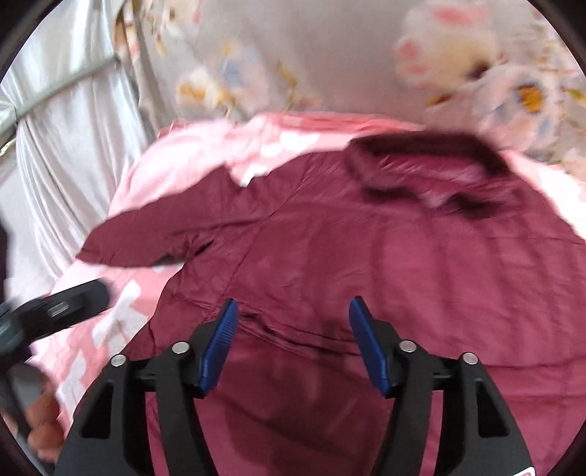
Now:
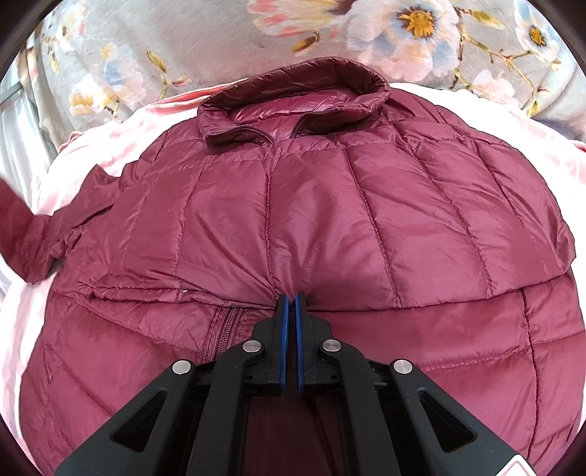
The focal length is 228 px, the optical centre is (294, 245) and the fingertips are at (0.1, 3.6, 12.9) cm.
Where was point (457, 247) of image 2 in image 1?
[547, 326]
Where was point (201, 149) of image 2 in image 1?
[356, 190]
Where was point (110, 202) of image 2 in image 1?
[248, 216]
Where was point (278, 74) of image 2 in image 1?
[428, 135]
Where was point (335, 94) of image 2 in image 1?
[470, 166]
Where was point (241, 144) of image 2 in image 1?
[396, 199]
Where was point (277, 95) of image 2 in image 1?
[420, 151]
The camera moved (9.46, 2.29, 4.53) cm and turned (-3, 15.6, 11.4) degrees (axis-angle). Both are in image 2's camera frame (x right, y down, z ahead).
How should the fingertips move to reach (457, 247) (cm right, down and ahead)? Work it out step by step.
Same point in image 1: (547, 326)
Lens distortion: too large to triangulate
Depth ≈ 10.0 cm
Right of the camera ≈ 8.8 cm
Down from the camera ≈ 0.1 cm
From the fingertips = (right, down, depth) − fingertips = (8.8, 0.1, 10.0) − (0.1, 3.6, 12.9) = (8.7, -3.5, -2.9) cm
Between the fingers? no
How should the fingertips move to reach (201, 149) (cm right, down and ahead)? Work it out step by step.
Same point in image 1: (356, 190)
Lens distortion: too large to triangulate
Depth ≈ 23.0 cm
Right of the camera ≈ -10.7 cm
Down from the camera ≈ -11.0 cm
From the fingertips = (right, down, depth) − fingertips = (-10.7, -11.0, 23.0) − (0.1, 3.6, 12.9) = (-10.8, -14.6, 10.1) cm
Between the fingers? no
